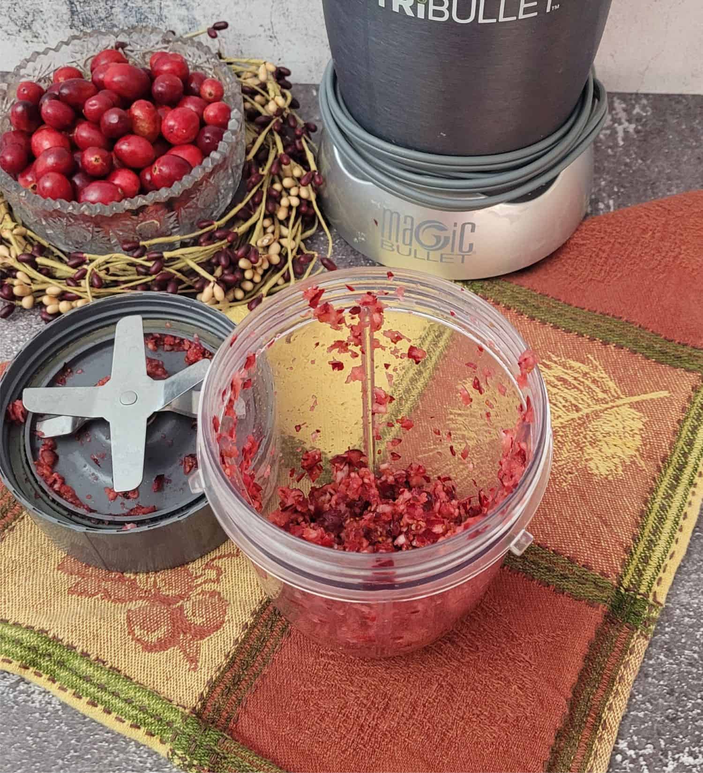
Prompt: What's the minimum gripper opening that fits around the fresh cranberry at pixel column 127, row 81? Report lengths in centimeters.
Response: 1.5cm

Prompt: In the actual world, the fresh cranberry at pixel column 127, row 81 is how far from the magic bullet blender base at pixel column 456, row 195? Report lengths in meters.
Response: 0.155m

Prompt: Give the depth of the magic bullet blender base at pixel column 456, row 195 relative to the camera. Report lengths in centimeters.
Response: 52.0cm

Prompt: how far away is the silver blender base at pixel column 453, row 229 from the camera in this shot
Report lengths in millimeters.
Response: 532mm

